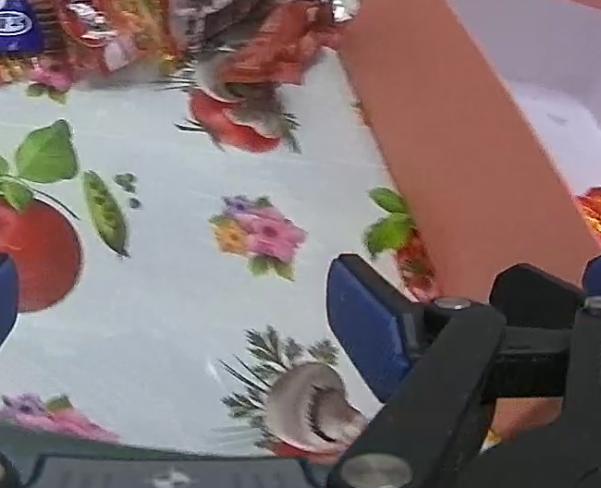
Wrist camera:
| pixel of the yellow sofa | not in frame |
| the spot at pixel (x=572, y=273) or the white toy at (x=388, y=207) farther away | no white toy in view |
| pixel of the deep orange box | (x=454, y=118) |
